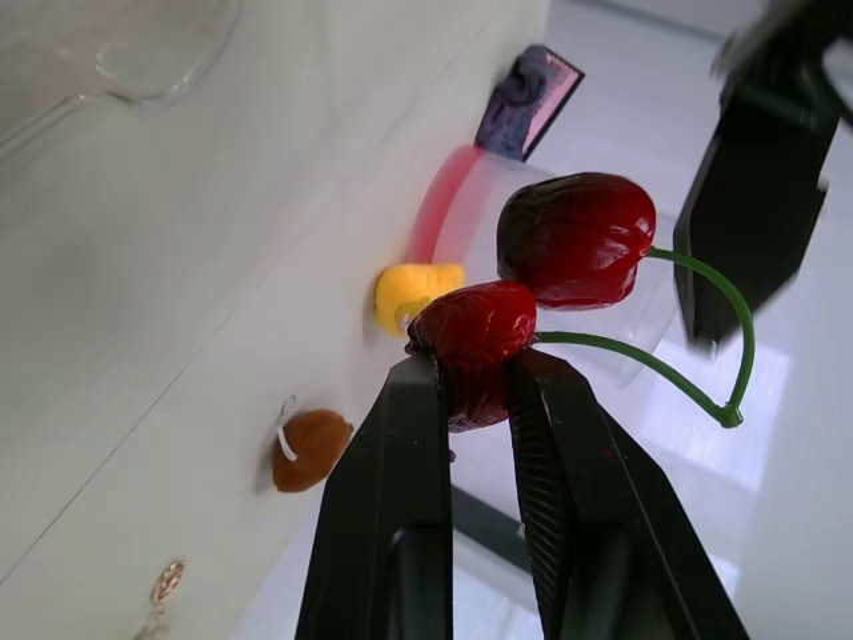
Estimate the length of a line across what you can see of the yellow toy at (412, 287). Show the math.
True size ≈ 8.4 cm
Opposite edges: (377, 319), (439, 264)
Size in the image = √((439 − 377)² + (319 − 264)²) = 83 px
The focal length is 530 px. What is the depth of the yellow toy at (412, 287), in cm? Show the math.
Distance from the camera = focal length × true size ÷ size in the image = 530 × 8.4 ÷ 83 = 53.6 cm
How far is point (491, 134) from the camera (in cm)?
58.9
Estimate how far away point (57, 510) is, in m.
0.25
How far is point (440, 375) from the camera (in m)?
0.09
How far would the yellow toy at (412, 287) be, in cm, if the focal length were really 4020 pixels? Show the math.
Distance from the camera = focal length × true size ÷ size in the image = 4020 × 8.4 ÷ 83 = 406.8 cm
